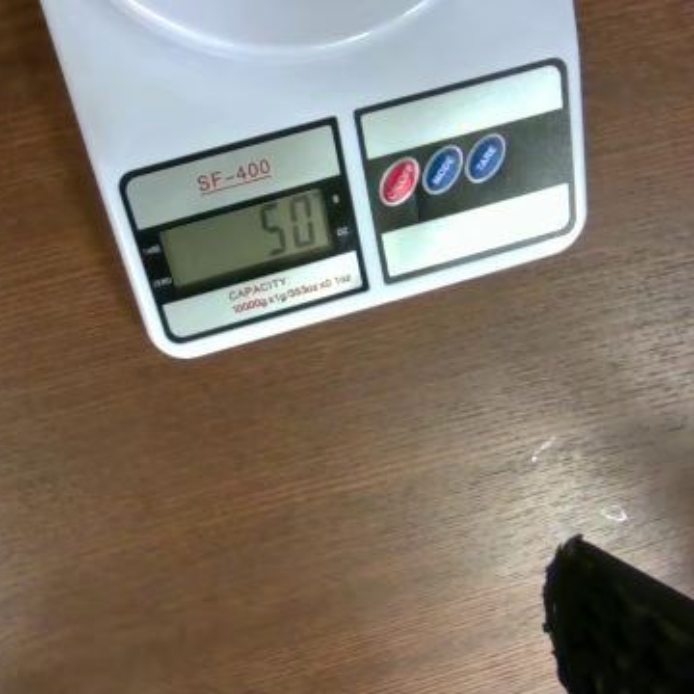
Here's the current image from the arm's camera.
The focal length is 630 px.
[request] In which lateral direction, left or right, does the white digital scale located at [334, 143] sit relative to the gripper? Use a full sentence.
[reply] With respect to the fingers, the white digital scale located at [334, 143] is located on the right.
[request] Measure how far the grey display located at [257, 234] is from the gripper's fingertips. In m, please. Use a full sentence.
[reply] From the end effector fingertips to the grey display located at [257, 234] it is 0.123 meters.
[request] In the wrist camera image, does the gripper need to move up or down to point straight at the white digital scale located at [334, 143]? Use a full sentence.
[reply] For pointing at the white digital scale located at [334, 143], the required shift in the wrist image is up.
